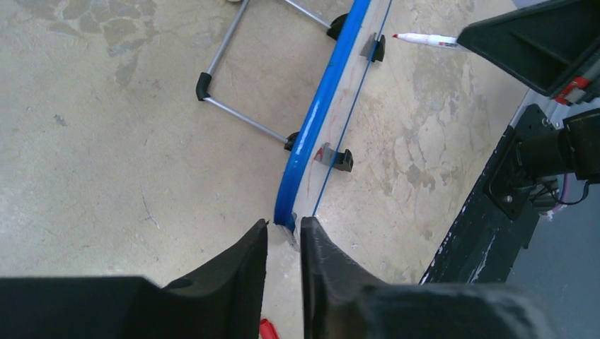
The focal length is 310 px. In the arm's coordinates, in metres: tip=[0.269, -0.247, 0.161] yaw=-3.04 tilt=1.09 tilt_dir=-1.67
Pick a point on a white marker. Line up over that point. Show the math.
White marker: pixel (434, 40)
Going straight down, the gripper lands at: (237, 228)
Gap right in the image ≈ 0.141 m
Gap up in the image ≈ 0.159 m
Image right, in the arm's axes = (cos(yaw), sin(yaw)) = (cos(-3.04), sin(-3.04)) = (-0.995, -0.101)
Image up, in the arm's axes = (-sin(yaw), cos(yaw)) = (0.101, -0.995)
Move = gap right * image right + gap up * image up = 0.141 * (-0.995, -0.101) + 0.159 * (0.101, -0.995) = (-0.124, -0.172) m
Target = tip + move = (0.269, -0.247) + (-0.124, -0.172) = (0.145, -0.419) m
Length of the move = sqrt((-0.124)^2 + (-0.172)^2) = 0.212 m
Lined up before the move (within 0.02 m)? 0.212 >= 0.02, so no
